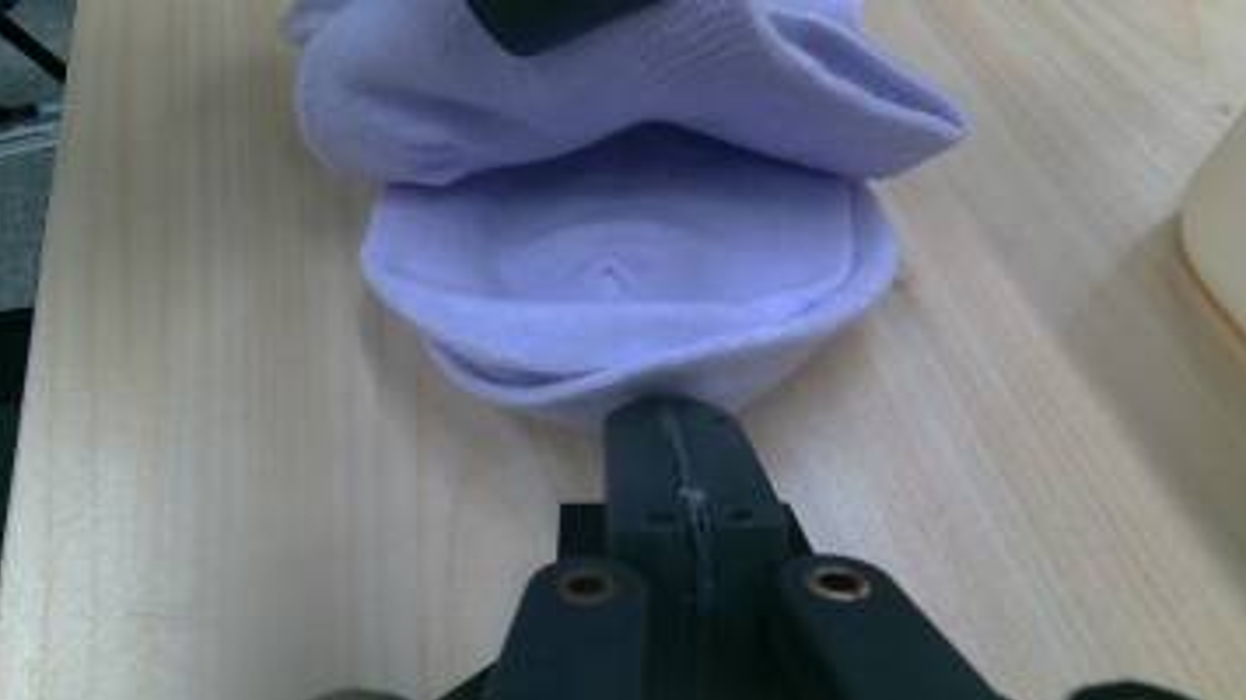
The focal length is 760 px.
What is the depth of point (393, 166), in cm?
11.4
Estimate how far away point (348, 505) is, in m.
0.12
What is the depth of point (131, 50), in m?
0.18
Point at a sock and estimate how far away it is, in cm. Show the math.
Position in the image: (432, 110)
Edge pixels: (299, 92), (936, 92)
Span in pixels = 936 - 299 = 637 px
True span: about 8.8 cm
Depth = focal length * true span / span in pixels = 760 * 8.8 / 637 = 10.5 cm
